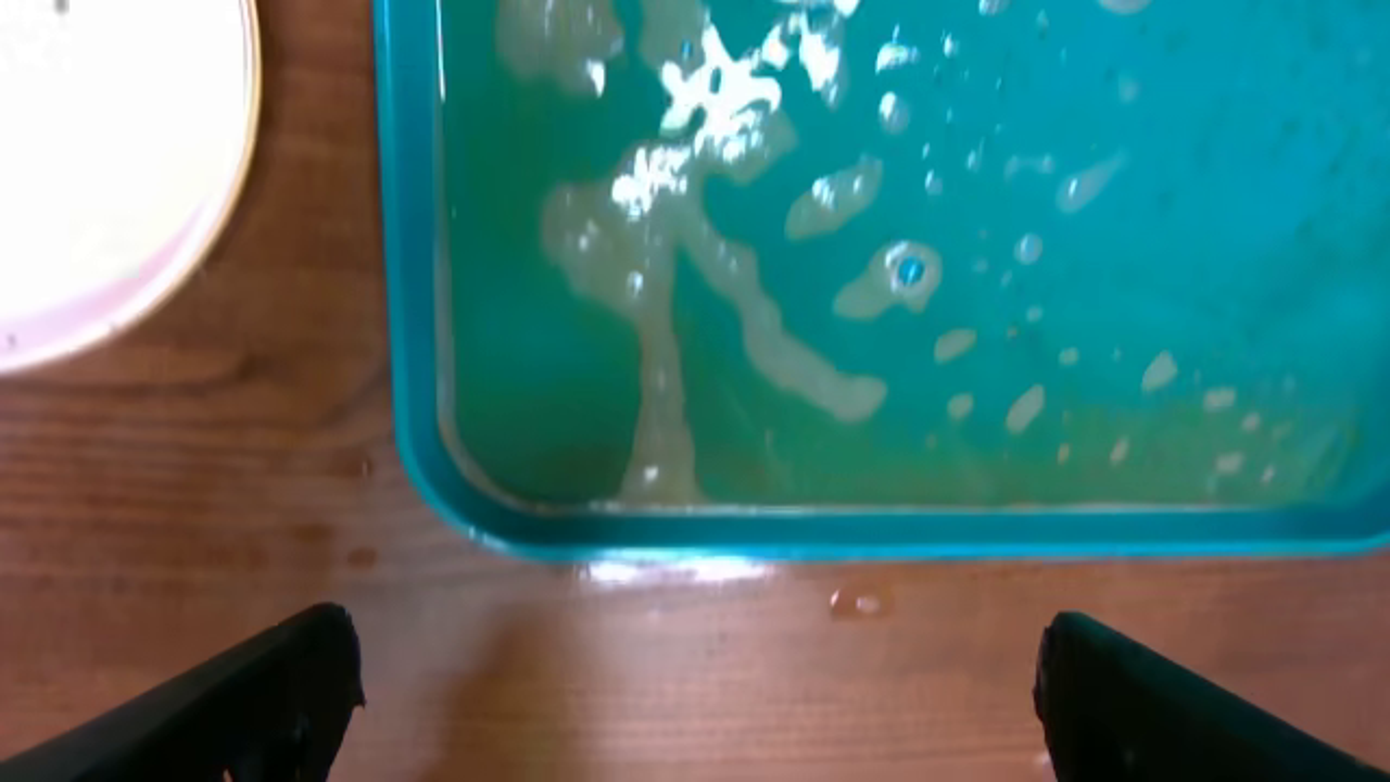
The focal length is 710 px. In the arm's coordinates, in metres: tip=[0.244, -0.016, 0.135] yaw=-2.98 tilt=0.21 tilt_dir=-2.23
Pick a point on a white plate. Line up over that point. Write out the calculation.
White plate: at (87, 174)
Spot straight below the gripper: (630, 362)
Offset right in the picture ≈ -0.143 m
Offset up in the picture ≈ 0.058 m
Picture right, in the arm's axes = (cos(yaw), sin(yaw)) = (cos(-2.98), sin(-2.98)) = (-0.987, -0.161)
Picture up, in the arm's axes = (-sin(yaw), cos(yaw)) = (0.161, -0.987)
Move = offset right * picture right + offset up * picture up = -0.143 * (-0.987, -0.161) + 0.058 * (0.161, -0.987) = (0.150, -0.034) m
New position = tip + move = (0.244, -0.016) + (0.150, -0.034) = (0.394, -0.050) m
Distance to move = sqrt(0.150^2 + (-0.034)^2) = 0.154 m
Lined up before the move (within 0.02 m)? 0.154 >= 0.02, so no
